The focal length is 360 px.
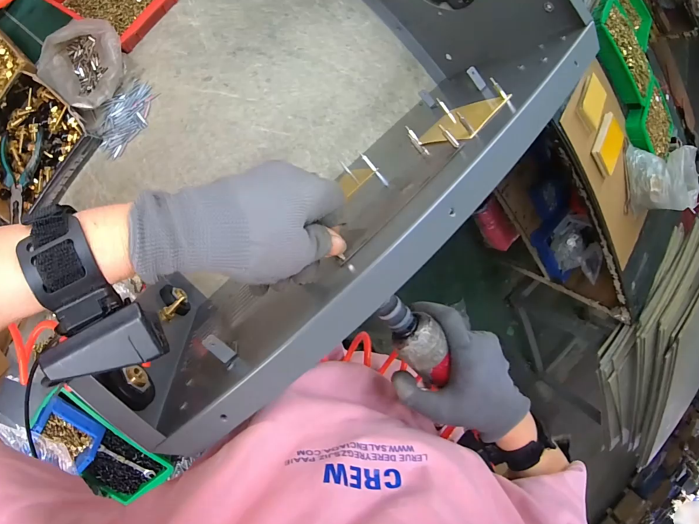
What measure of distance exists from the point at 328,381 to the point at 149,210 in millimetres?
242

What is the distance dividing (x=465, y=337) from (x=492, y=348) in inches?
1.46

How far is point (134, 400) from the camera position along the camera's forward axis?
21.8 cm

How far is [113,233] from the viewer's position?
5.19 inches

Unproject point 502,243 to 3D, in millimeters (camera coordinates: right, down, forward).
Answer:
(611, -67, 1330)

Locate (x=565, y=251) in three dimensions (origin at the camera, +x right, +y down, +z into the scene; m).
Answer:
(0.785, -0.032, 1.123)

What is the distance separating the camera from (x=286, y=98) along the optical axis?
0.47m

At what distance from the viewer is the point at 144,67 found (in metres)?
0.40

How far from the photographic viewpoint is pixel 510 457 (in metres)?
0.29

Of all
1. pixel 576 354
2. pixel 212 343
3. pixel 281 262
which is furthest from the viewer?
pixel 576 354

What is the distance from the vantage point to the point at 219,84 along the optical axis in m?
0.43

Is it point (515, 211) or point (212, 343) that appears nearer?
point (212, 343)

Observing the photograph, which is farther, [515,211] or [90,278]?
[515,211]

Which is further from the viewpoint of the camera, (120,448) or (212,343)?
(120,448)

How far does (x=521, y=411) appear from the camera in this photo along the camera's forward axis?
0.930ft

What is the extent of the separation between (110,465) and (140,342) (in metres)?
0.53

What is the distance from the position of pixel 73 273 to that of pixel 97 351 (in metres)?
0.04

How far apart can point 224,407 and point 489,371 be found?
20.9 cm

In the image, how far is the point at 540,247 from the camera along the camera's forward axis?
118.4 centimetres

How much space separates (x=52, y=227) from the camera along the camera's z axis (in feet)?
0.37

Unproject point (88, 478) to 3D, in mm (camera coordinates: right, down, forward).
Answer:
(-433, 397, 422)

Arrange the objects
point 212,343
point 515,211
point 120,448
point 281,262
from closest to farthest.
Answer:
point 281,262, point 212,343, point 120,448, point 515,211

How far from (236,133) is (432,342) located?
14.78 inches
